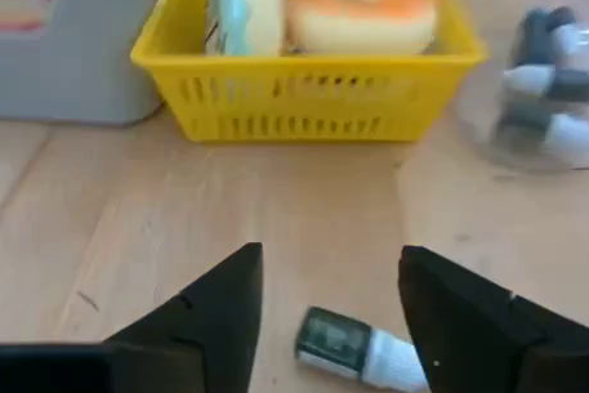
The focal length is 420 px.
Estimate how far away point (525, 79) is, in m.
0.23
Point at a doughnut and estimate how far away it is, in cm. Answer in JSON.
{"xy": [362, 5], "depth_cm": 19.7}
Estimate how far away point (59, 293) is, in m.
0.17
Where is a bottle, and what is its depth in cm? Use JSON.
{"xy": [361, 345], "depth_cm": 13.6}
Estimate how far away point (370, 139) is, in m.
0.23
